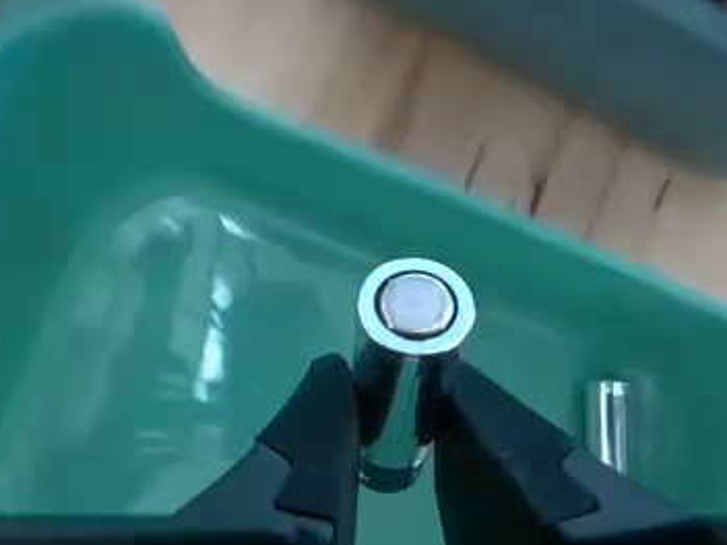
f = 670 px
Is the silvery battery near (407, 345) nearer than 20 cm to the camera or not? yes
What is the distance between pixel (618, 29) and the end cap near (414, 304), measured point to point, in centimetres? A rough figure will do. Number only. 9
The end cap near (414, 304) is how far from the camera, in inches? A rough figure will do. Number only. 3
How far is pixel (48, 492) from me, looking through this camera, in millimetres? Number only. 169
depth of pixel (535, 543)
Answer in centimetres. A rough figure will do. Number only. 6
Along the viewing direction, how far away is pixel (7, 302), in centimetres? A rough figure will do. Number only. 15
